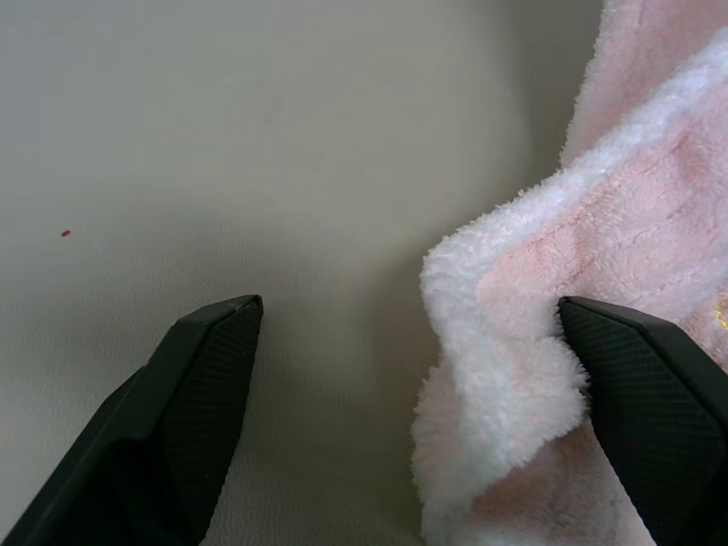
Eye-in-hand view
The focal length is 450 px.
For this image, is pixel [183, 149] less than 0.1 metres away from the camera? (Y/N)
N
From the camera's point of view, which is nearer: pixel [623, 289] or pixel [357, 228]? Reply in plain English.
That would be pixel [623, 289].
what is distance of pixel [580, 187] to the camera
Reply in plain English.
Approximately 0.088 metres.
